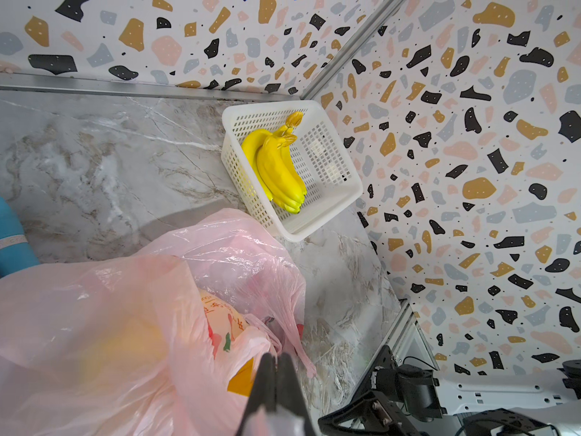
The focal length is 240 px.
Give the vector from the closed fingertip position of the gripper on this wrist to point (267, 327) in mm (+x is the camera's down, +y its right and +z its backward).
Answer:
(134, -38, -343)

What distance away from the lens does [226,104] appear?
0.586 m

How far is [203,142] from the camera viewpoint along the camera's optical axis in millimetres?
505

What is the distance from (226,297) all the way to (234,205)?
0.177 metres

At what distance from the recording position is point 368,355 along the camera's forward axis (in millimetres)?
620

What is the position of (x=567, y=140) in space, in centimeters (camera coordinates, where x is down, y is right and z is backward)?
(-15.2, 57.6, -54.9)

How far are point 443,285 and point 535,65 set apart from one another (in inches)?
21.22

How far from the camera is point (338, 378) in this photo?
535 millimetres

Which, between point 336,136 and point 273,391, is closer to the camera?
point 273,391

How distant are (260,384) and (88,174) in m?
0.418

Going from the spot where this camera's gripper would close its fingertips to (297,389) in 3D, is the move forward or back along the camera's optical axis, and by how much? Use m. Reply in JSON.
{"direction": "back", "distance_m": 0.022}

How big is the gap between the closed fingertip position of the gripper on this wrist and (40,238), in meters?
0.373

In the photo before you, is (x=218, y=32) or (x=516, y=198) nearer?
(x=218, y=32)

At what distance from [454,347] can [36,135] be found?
110.9 cm

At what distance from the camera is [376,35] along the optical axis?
0.695 m

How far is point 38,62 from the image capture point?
352 mm

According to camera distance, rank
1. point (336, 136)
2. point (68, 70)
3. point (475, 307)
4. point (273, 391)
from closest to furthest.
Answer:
point (273, 391), point (68, 70), point (336, 136), point (475, 307)

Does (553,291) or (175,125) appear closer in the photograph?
(175,125)

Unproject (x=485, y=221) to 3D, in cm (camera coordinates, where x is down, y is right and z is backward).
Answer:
(1.0, 50.7, -66.6)

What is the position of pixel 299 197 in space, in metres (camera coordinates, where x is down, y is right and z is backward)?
(-0.038, 0.016, -0.489)

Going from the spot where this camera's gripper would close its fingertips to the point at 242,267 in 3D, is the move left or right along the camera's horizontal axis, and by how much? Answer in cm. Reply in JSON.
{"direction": "left", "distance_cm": 8.6}

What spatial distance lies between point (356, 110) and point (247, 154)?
0.442 m

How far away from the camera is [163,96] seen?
493 mm

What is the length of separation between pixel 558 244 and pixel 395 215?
0.354m

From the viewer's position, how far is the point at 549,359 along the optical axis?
26.01 inches

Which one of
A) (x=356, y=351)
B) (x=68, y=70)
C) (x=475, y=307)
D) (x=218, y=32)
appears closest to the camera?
(x=68, y=70)

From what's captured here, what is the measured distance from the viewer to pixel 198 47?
481mm
